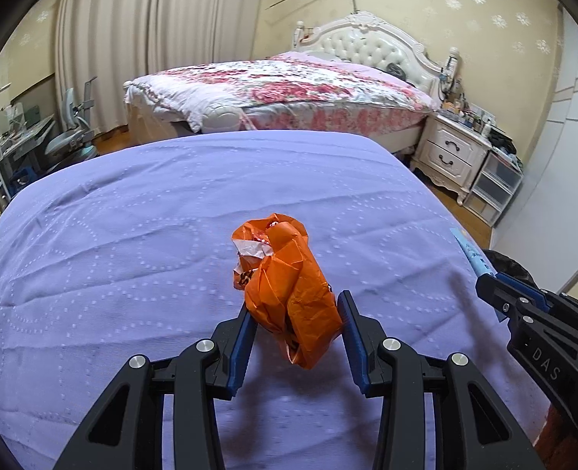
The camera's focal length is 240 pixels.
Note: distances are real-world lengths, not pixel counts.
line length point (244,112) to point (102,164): 37.8 centimeters.
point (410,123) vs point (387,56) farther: Point (387,56).
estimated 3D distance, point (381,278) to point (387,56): 233.4 centimeters.
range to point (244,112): 53.8 centimeters.
